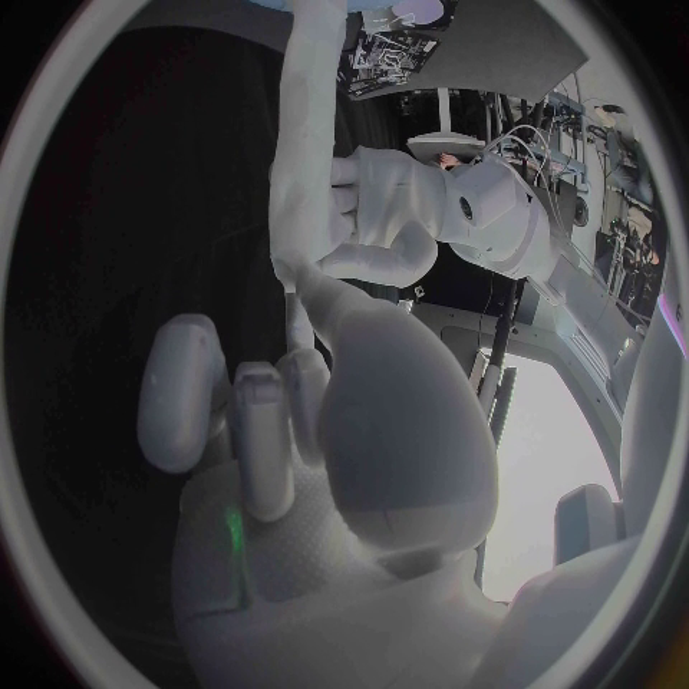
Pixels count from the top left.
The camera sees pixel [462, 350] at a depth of 209 centimetres.
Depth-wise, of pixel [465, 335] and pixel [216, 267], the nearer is pixel [216, 267].
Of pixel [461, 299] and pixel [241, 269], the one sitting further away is pixel [461, 299].
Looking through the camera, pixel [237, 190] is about 52 centimetres away.
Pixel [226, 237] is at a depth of 53 centimetres.
